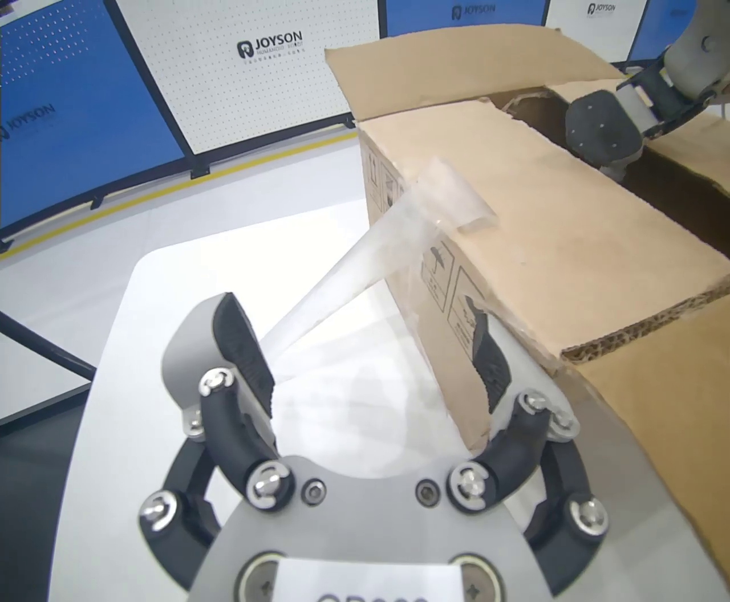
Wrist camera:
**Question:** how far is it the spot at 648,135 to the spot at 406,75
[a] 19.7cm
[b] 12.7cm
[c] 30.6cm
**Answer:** a

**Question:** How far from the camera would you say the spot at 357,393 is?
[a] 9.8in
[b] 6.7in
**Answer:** a

